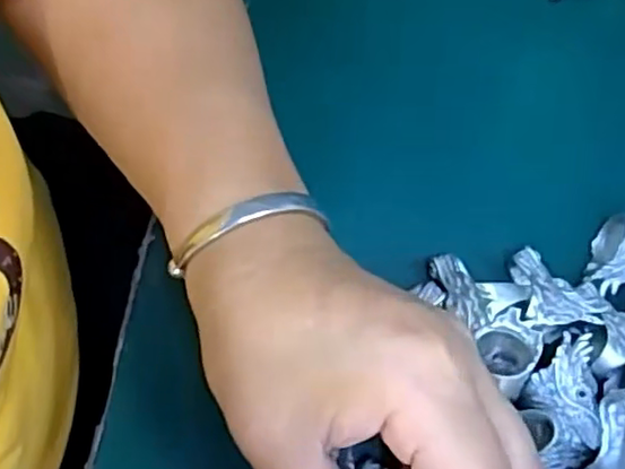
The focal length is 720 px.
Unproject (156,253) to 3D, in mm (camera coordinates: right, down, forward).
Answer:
(-61, 8, 282)

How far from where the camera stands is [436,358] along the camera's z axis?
179 millimetres

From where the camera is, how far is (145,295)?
0.28 meters

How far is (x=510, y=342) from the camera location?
0.822 feet

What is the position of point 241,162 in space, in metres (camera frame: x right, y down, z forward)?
(-0.022, -0.021, 0.222)

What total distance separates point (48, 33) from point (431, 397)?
182mm

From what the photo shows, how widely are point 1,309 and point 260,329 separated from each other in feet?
0.28

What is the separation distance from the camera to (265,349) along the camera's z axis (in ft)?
0.63

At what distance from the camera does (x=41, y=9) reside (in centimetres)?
25.4

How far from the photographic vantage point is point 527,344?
0.24m

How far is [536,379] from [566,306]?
0.03m

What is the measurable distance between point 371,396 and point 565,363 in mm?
98

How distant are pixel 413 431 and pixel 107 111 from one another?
142 mm

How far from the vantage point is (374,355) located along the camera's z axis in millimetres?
180

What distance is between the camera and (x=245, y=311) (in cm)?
19.7

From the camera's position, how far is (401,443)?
17.6 centimetres

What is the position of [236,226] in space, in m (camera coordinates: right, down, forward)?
(-0.022, -0.002, 0.211)
